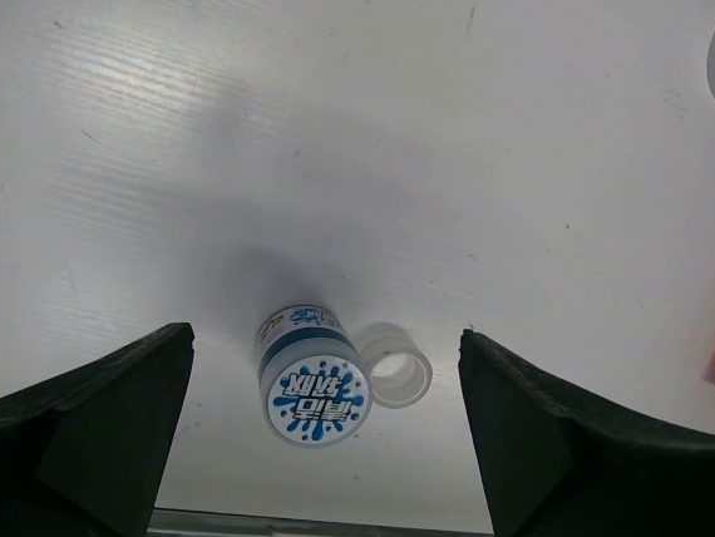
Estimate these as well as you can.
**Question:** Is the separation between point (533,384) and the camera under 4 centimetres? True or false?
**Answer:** False.

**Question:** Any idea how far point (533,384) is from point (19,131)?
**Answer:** About 289 millimetres.

